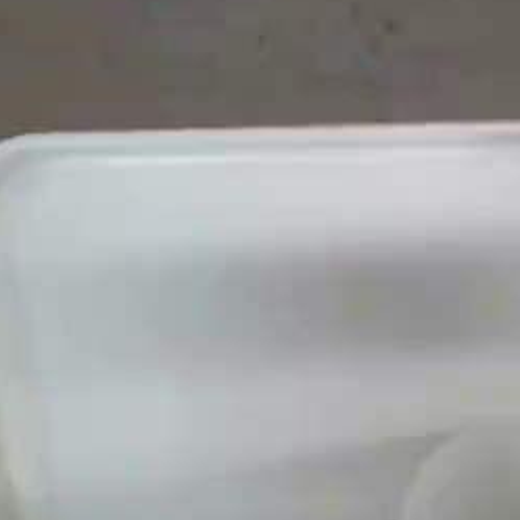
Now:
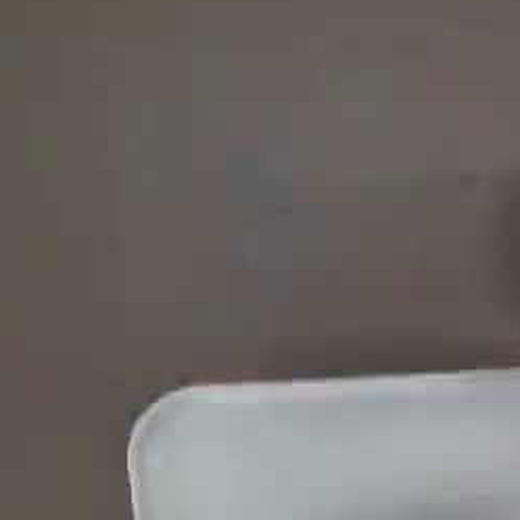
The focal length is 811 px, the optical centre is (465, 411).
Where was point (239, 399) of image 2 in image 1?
[112, 162]
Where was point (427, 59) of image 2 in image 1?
out of view
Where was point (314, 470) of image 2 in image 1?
[248, 295]
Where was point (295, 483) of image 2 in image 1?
[216, 316]
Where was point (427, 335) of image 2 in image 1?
[448, 52]
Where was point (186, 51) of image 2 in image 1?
out of view
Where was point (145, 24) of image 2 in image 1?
out of view
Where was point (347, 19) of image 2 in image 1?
out of view
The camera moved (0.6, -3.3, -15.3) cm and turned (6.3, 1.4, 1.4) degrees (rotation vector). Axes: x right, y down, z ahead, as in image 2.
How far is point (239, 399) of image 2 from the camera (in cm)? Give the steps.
Match in image 1: (112, 162)
Lens distortion: small
Corrected for the turn = (112, 162) rotated by (-6.3, -1.4, -1.4) degrees = (93, 263)
Parallax in x = 93 - 239 = -146 px
Pixels from centre = 93 - 465 = -372 px
Depth = (focal length * move right - pixels from centre * move ahead) / parallax = (811 * 0.6 - (-372) * (-15.3)) / (-146) = (486.6 - 5691.6) / (-146) = -5205 / (-146) = 35.7 cm
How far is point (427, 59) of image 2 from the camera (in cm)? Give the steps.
Match in image 1: out of view, so can't triangulate
Depth ≈ 34.2 cm
